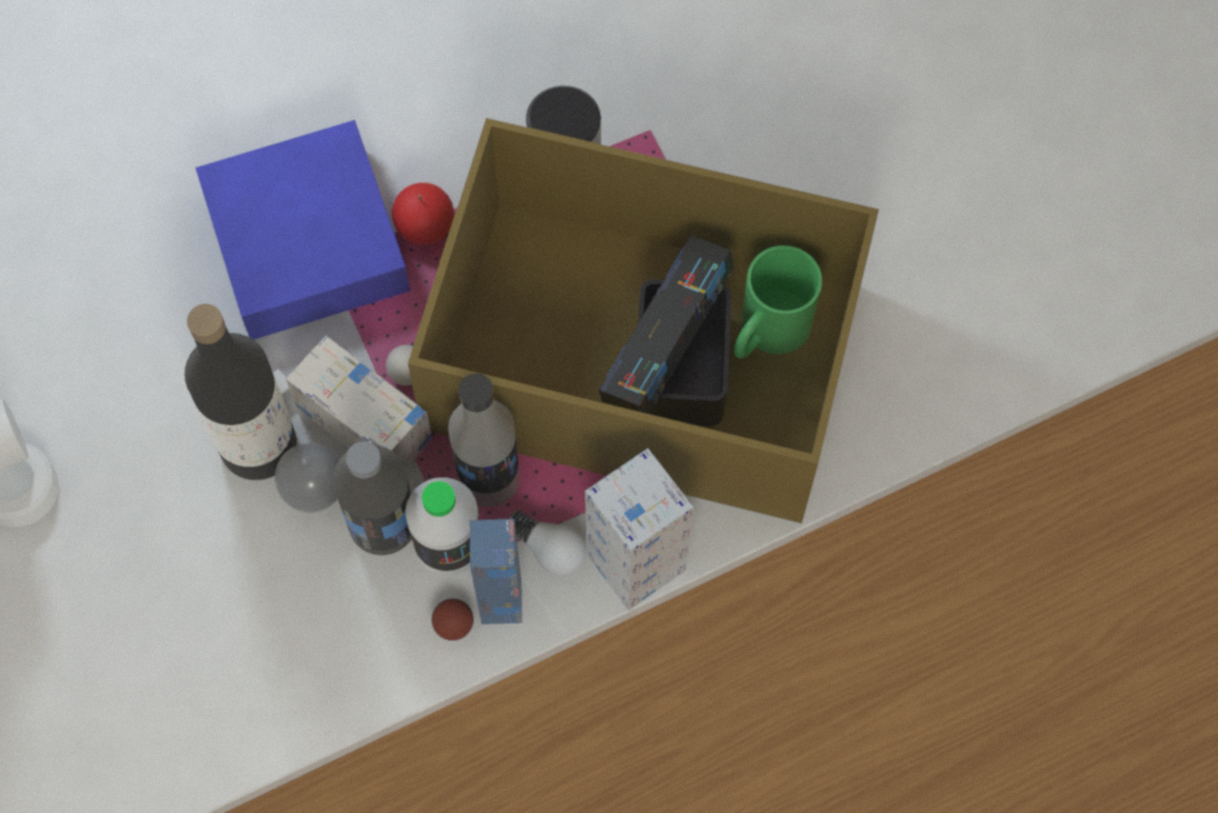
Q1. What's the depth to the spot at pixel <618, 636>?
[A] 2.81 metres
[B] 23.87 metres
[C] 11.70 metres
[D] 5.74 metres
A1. A

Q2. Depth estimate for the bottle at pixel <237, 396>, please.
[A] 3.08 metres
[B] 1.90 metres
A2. B

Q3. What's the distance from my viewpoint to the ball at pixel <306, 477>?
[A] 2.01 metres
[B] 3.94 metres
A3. A

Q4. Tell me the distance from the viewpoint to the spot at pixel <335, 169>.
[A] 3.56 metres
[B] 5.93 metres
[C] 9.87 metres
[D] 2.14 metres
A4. D

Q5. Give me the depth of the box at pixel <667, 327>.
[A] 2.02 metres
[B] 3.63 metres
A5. A

